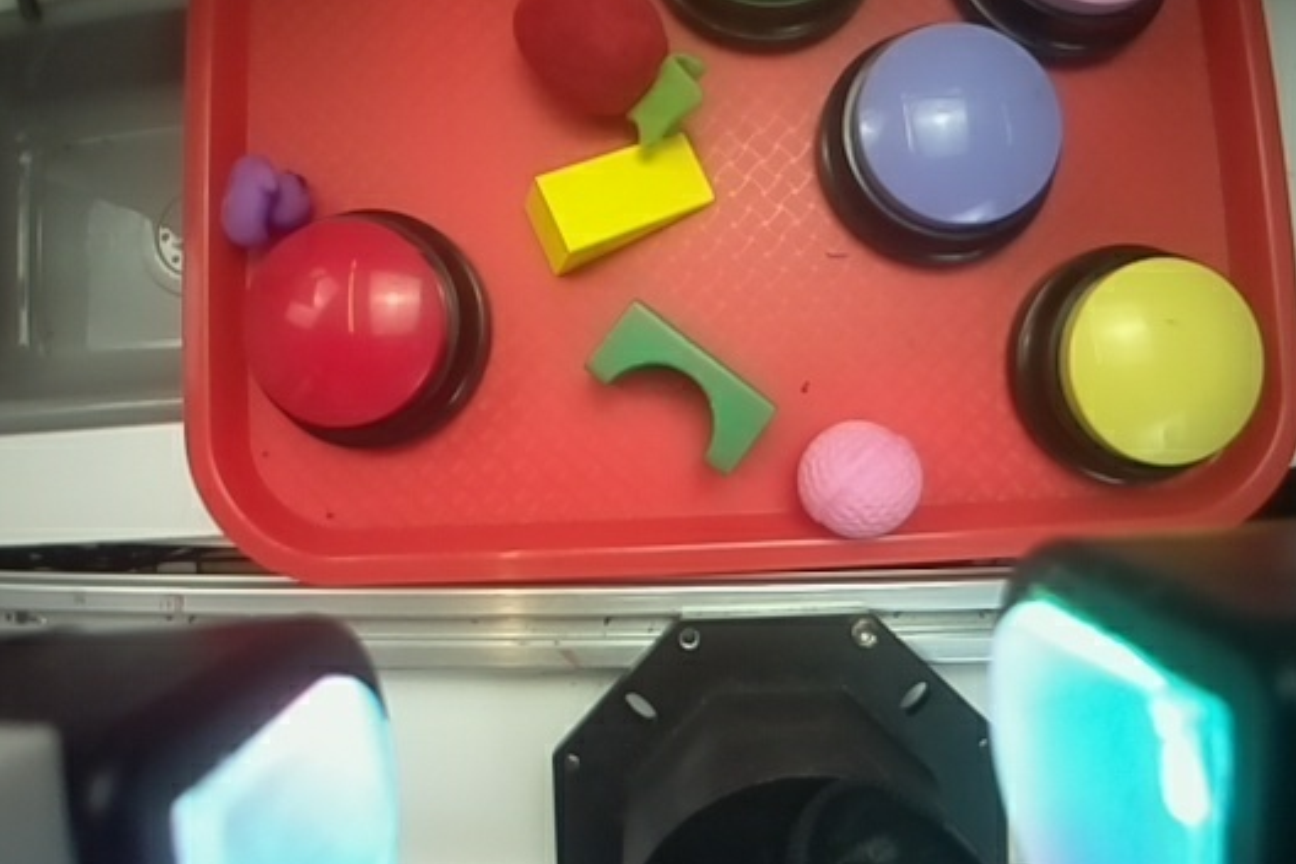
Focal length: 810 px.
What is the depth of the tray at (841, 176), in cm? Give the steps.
Real size ~ 39.7 cm
Edges: (188, 186), (1282, 170)
Apparent size = sqrt((1282 - 188)**2 + (186 - 170)**2) = 1094 px
Depth = focal length * real size / apparent size = 810 * 39.7 / 1094 = 29.4 cm
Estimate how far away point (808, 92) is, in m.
0.293
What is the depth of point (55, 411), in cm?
29.1
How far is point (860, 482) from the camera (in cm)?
26.3
